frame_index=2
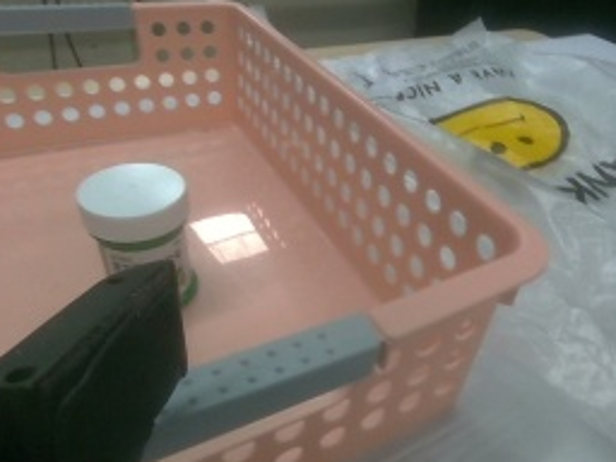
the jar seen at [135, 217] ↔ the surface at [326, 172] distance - 10.2 cm
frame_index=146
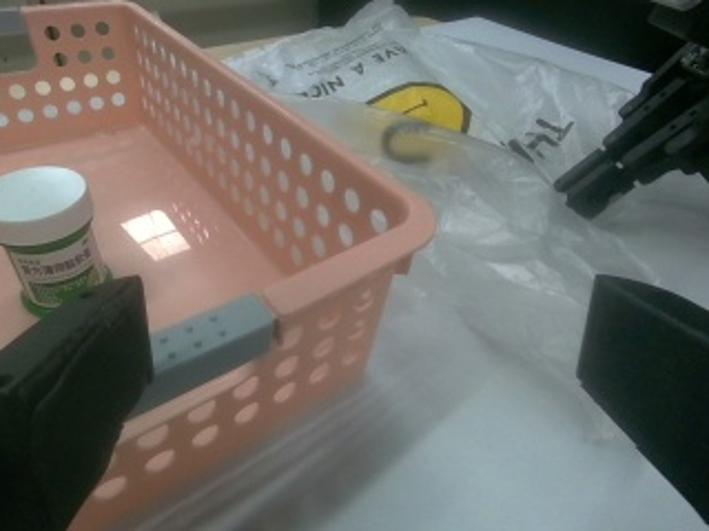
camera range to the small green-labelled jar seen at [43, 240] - 17.4 cm
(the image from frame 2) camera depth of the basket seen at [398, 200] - 21.3 cm
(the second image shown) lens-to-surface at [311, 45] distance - 47.3 cm
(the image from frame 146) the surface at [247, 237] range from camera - 25.8 cm
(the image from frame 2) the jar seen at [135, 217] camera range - 20.0 cm
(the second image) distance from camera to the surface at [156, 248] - 24.8 cm
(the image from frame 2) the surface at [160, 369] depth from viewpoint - 8.2 cm
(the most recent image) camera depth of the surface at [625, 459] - 19.2 cm
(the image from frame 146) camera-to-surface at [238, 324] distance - 10.9 cm
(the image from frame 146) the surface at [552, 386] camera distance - 21.5 cm
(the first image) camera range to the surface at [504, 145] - 36.0 cm
